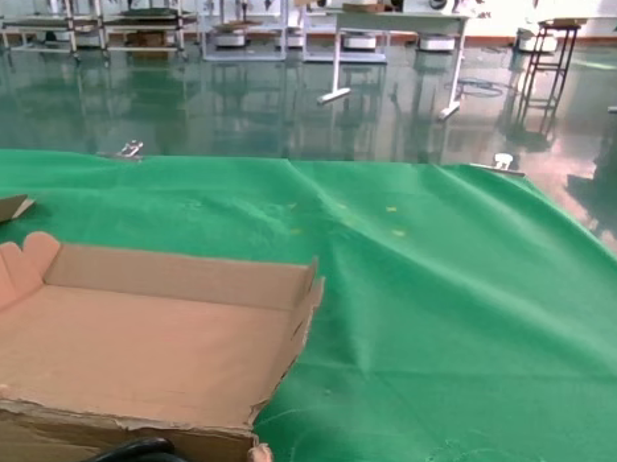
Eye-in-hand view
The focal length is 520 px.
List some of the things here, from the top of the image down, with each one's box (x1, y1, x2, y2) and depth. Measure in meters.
- metal shelf cart: [301, 7, 391, 65]; 4.838 m
- white folding table: [318, 11, 469, 119]; 2.764 m
- black stool: [527, 18, 585, 100]; 3.953 m

